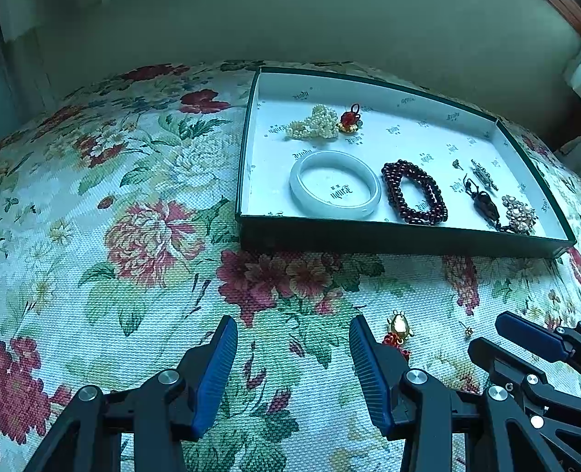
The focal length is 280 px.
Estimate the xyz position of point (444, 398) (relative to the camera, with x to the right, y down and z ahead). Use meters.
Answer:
(0.044, 0.046, 0.062)

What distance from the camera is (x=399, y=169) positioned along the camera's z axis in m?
0.22

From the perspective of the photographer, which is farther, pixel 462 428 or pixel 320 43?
pixel 320 43

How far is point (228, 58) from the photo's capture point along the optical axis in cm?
42.0

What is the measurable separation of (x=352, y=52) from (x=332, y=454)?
1.860 feet

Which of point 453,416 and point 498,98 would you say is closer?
point 453,416

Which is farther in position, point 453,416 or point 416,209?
point 416,209

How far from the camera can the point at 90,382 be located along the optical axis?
0.376 ft

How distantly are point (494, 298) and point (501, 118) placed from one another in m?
0.51

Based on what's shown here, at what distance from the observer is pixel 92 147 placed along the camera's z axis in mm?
225

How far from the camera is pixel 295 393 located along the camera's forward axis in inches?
5.10

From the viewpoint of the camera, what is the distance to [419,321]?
0.16 metres

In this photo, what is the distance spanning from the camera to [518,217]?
220mm

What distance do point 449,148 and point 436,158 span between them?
0.04 m

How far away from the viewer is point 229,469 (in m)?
0.10

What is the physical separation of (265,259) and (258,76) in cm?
20.6

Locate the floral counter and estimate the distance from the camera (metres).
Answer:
(64, 232), 0.168 metres

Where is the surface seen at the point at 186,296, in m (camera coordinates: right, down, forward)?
(-0.060, 0.034, 0.154)
